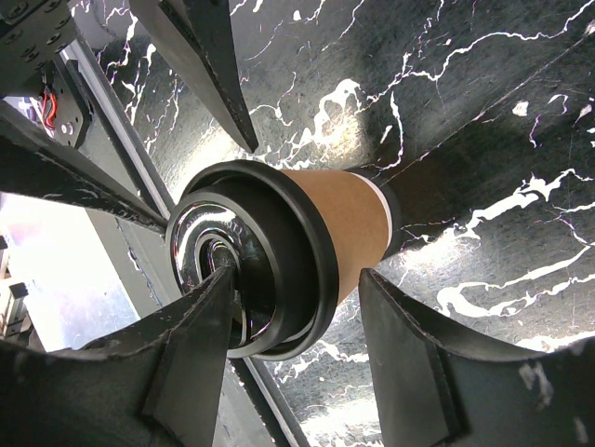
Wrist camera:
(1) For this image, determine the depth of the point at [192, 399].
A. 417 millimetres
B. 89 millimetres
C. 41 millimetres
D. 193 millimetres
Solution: B
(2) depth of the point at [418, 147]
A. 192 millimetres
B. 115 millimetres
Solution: A
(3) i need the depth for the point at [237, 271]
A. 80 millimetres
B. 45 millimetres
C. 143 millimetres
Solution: C
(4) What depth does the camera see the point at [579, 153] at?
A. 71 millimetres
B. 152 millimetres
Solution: B
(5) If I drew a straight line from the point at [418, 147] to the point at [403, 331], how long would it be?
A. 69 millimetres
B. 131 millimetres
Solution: B
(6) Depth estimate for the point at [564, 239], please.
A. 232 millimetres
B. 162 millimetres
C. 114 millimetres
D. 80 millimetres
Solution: B
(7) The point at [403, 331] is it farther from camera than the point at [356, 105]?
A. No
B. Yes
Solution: A
